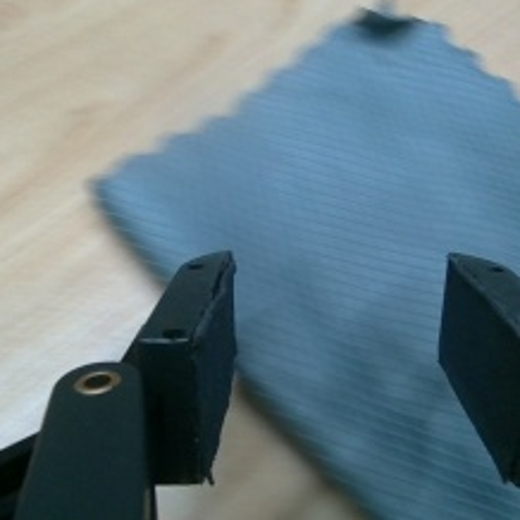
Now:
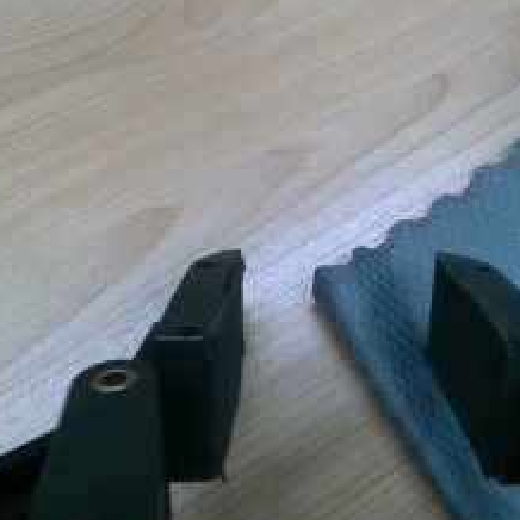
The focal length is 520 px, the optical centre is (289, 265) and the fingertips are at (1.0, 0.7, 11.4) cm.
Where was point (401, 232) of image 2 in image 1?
[177, 143]
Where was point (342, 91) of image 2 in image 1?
[130, 60]
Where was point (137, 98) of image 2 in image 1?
out of view
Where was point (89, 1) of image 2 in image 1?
out of view
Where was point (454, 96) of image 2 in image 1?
[224, 49]
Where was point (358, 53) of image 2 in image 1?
[147, 30]
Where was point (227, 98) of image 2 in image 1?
[33, 79]
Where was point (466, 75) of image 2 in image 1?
[235, 33]
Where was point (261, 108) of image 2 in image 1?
[61, 82]
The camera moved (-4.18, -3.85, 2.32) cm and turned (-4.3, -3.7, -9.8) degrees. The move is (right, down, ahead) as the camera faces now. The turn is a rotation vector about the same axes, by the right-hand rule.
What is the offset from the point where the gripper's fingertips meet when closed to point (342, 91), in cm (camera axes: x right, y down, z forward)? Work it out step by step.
Match in image 1: (130, 60)
Lens distortion: small
Without the rotation = (130, 60) rotated by (4.3, 3.7, 9.8) degrees = (202, -5)
Disparity in x = 202 - 342 = -140 px
Pixels from centre = 202 - 289 = -87 px
Depth = (focal length * move right - pixels from centre * move ahead) / disparity = (520 * (-4.18) - (-87) * 2.32) / (-140) = (-2173.6 - (-201.84)) / (-140) = -1971.76 / (-140) = 14.1 cm
Right of the camera = (x - centre x) * depth / focal length = (342 - 289) * 14.1 / 520 = 1.4 cm
Down from the camera = (y - centre y) * depth / focal length = (91 - 265) * 14.1 / 520 = -4.7 cm
From the fingertips = (right, down, depth) - fingertips = (1.4, -4.7, 14.1) - (1.0, 0.7, 11.4) = (0.4, -5.4, 2.7) cm
Is that point where the fingertips would close? no
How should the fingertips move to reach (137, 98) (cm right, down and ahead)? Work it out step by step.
Match in image 1: out of view, so can't triangulate
Estimated depth ≈ 13.9 cm
Right of the camera = (x - centre x) * depth / focal length = (137 - 289) * 13.9 / 520 = -4.1 cm
Down from the camera = (y - centre y) * depth / focal length = (98 - 265) * 13.9 / 520 = -4.5 cm
From the fingertips = (right, down, depth) - fingertips = (-4.1, -4.5, 13.9) - (1.0, 0.7, 11.4) = (-5.1, -5.2, 2.5) cm
Is that point where the fingertips would close? no
